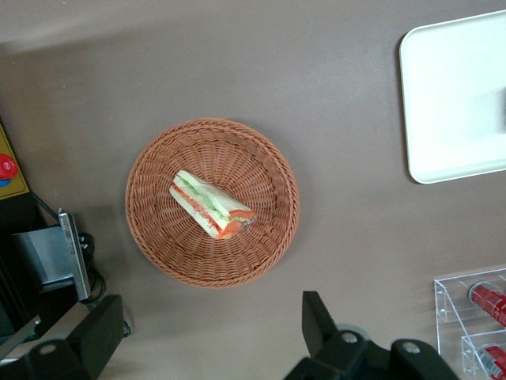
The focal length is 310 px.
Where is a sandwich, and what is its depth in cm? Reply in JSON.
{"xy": [222, 215], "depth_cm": 45.7}
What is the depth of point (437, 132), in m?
0.540
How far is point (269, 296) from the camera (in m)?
0.609
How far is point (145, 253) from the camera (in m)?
0.537
